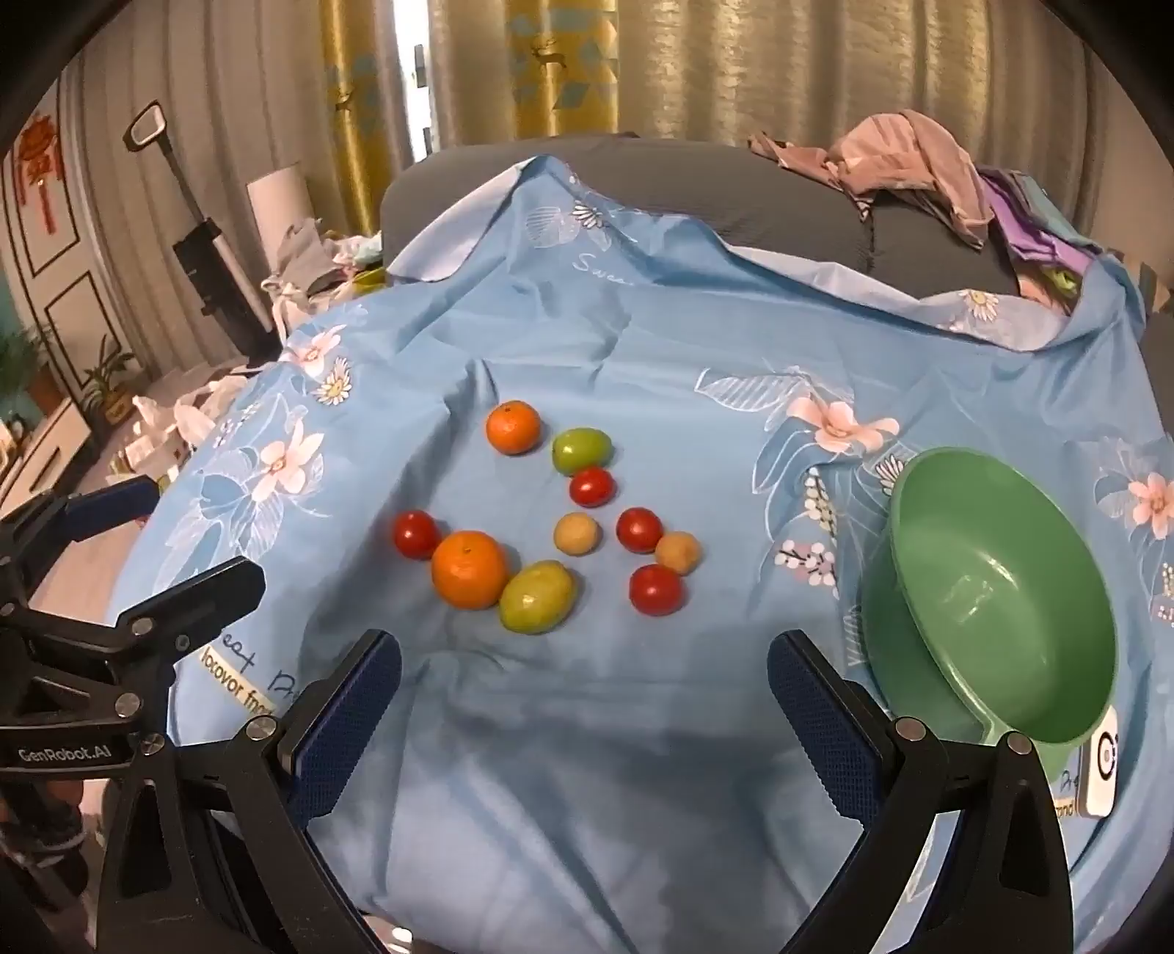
### Quick check: width of the red cherry tomato at <637, 528>? Reply in plain English.
It measures about 0.027 meters.

### Estimate the distance from the camera to the cloth at <609, 783>. Reply in plain English.
Looks like 0.181 meters.

### Depth to the red cherry tomato at <637, 528>, please. Reply in plain English.
About 0.267 meters.

### Say the depth of the green bowl at <972, 544>. Reply in plain English.
Its depth is about 0.239 meters.

